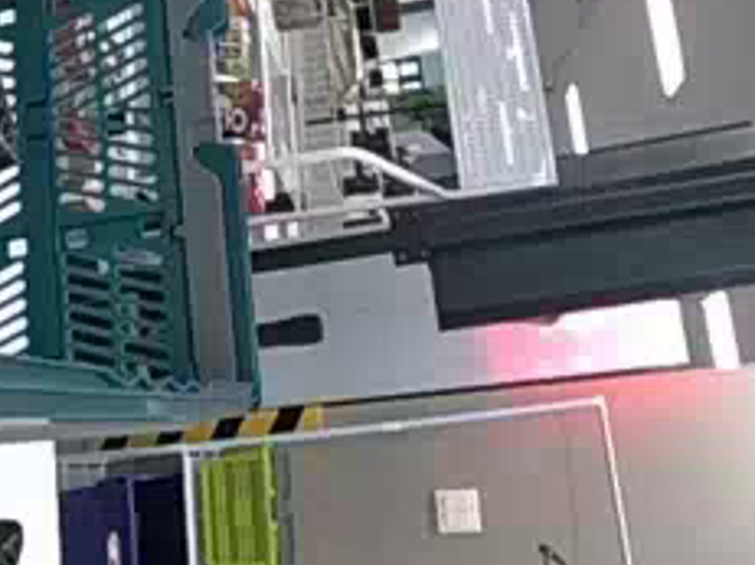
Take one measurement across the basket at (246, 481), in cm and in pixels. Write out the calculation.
Real size: about 24.4 cm
Edge pixels: (201, 512), (289, 512)
Size in pixels = 289 - 201 = 88 px
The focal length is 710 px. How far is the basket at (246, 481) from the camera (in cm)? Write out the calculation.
Depth = focal length * real size / size in pixels = 710 * 24.4 / 88 = 196.9 cm
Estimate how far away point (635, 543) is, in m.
1.982
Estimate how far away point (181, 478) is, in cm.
208.1
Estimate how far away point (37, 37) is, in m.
0.503
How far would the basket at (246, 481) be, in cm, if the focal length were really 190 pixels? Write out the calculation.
Depth = focal length * real size / size in pixels = 190 * 24.4 / 88 = 52.7 cm
